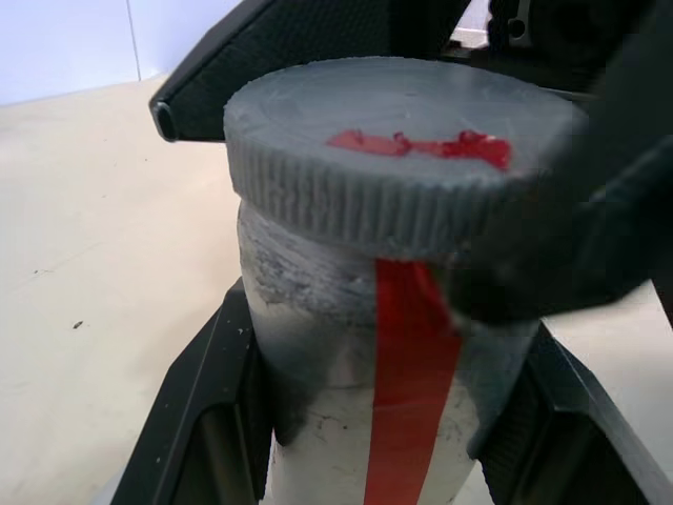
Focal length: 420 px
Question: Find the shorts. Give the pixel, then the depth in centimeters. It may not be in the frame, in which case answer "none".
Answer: none

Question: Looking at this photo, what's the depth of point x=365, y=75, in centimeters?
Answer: 6.2

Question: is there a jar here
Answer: Yes

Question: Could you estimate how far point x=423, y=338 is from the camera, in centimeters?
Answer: 5.4

